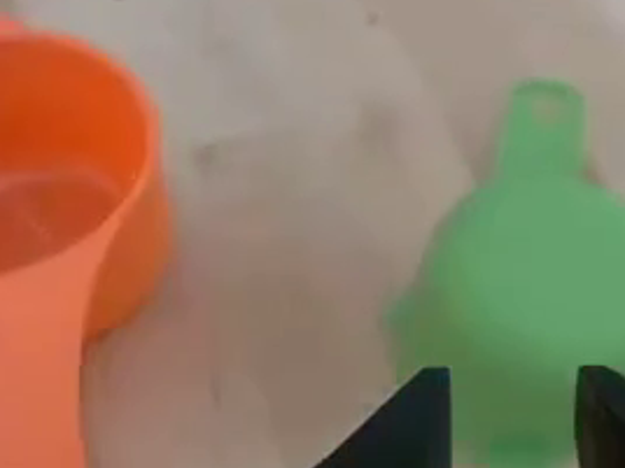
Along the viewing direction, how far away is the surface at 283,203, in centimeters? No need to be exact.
25
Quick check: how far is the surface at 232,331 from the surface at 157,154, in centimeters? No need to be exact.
6
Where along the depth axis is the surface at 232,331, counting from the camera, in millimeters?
227
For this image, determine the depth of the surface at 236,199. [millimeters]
254
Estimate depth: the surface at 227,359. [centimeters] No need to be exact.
22
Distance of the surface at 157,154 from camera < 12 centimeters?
no
